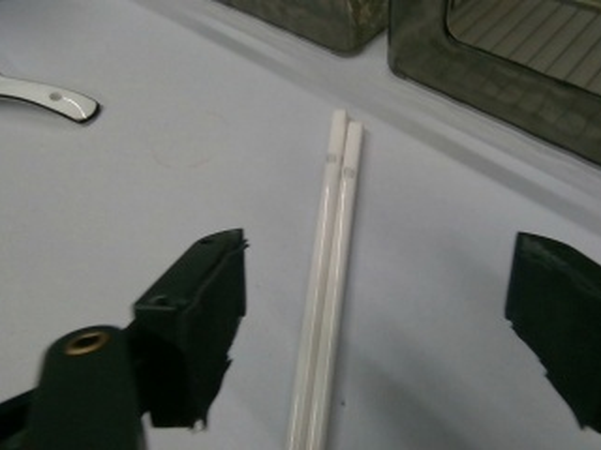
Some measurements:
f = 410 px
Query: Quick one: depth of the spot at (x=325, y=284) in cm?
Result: 15.5 cm.
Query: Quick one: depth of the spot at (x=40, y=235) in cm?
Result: 19.4 cm.
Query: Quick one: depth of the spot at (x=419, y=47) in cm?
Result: 18.7 cm.
